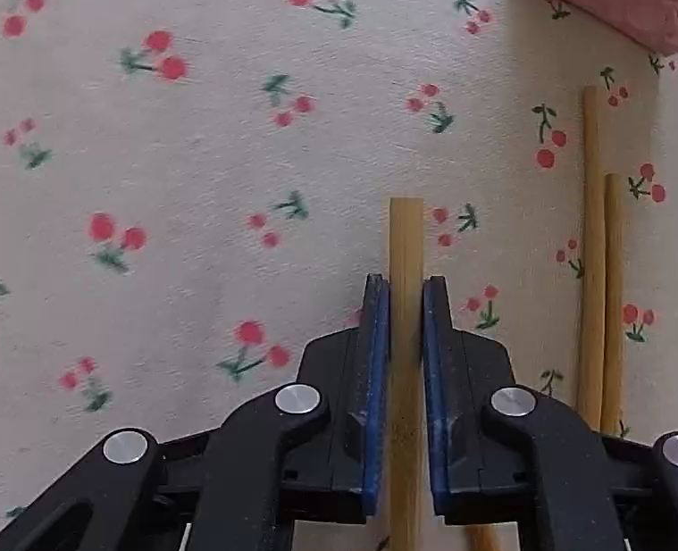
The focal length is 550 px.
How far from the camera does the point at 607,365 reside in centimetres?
15.2

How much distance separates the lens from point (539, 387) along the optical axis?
0.490 ft

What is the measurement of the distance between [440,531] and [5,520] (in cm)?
11.8

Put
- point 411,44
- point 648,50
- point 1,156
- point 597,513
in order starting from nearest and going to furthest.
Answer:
point 597,513 < point 1,156 < point 411,44 < point 648,50

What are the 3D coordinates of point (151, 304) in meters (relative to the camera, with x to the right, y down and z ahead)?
(-0.044, 0.008, 0.125)

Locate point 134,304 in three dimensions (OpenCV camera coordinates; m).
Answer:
(-0.048, 0.008, 0.124)

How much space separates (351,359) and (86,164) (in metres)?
0.08

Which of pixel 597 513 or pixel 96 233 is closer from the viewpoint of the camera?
pixel 597 513

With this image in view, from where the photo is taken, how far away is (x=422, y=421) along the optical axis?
0.13 meters

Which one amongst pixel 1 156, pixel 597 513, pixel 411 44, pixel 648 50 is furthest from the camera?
pixel 648 50

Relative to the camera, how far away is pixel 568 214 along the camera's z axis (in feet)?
0.49

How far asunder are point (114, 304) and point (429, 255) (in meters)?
0.08

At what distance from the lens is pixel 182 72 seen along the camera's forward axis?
0.12 metres

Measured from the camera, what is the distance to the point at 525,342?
14.8 centimetres

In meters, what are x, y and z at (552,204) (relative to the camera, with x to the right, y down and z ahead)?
(0.061, -0.019, 0.148)

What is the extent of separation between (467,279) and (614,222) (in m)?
0.05

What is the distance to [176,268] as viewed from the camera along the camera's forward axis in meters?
0.13

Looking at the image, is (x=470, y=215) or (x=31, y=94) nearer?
(x=31, y=94)

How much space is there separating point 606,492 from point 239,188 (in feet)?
0.33

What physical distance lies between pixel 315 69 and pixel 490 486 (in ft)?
0.34

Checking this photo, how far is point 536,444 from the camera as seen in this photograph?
0.07 meters

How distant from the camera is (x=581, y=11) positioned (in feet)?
0.49

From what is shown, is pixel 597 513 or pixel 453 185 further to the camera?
pixel 453 185
